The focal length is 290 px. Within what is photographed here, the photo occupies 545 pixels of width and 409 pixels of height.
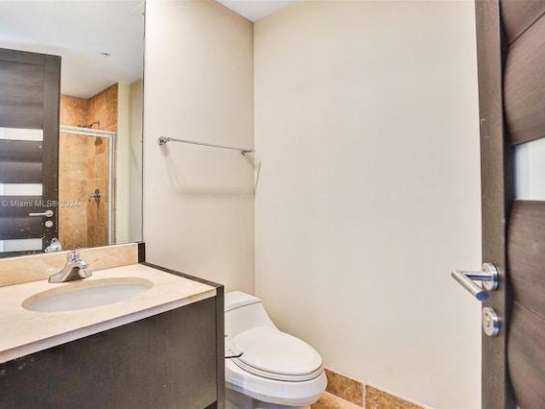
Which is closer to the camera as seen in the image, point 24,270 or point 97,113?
point 24,270

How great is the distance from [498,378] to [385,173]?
3.38ft

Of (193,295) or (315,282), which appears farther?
(315,282)

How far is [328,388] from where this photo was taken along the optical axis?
168 cm

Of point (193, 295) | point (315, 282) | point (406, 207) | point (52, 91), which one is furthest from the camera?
point (315, 282)

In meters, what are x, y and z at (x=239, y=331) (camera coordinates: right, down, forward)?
(-0.19, 0.72, 1.61)

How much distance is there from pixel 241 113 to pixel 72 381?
65.5 inches

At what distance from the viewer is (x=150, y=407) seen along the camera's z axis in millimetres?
822

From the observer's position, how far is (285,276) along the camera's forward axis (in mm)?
1876

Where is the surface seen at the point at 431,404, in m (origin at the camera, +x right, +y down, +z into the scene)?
(0.74, 0.93, 1.36)

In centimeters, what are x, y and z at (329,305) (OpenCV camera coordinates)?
(33, 59, 168)

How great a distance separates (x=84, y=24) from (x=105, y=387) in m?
1.45

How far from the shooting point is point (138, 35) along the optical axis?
4.67 feet

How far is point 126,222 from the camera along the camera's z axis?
139 centimetres

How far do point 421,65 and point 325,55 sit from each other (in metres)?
0.55

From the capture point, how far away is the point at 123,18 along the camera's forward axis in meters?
1.38

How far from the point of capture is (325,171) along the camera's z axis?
1.69 m

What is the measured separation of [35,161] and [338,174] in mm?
1428

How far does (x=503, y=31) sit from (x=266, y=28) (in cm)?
172

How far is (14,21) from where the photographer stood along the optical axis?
108 cm

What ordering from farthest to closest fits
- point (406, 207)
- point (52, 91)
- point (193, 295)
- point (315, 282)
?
1. point (315, 282)
2. point (406, 207)
3. point (52, 91)
4. point (193, 295)

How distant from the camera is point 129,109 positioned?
1399 millimetres

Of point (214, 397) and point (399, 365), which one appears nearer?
point (214, 397)
